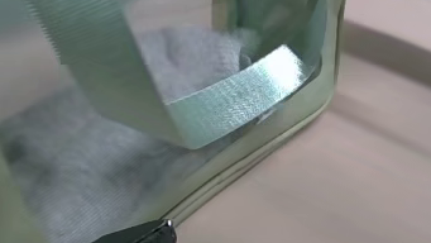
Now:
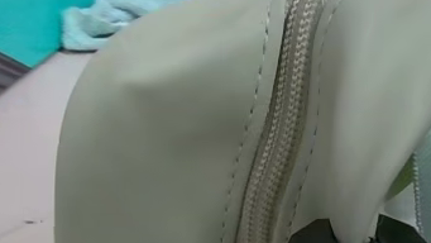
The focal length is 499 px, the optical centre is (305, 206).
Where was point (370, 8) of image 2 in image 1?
out of view
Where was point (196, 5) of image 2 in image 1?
out of view
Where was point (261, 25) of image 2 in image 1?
out of view
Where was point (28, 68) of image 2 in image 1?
out of view
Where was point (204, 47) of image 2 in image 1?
out of view
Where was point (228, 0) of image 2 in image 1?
out of view
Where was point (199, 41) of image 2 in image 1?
out of view
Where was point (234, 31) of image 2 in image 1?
out of view
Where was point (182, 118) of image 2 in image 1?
out of view
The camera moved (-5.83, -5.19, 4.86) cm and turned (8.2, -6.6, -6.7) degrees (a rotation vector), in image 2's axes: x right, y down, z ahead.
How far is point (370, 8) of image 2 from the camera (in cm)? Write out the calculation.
In image 1: out of view, so can't triangulate
Depth by eye ≈ 9.9 cm
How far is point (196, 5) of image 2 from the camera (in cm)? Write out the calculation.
In image 1: out of view, so can't triangulate
Depth by eye ≈ 11.6 cm
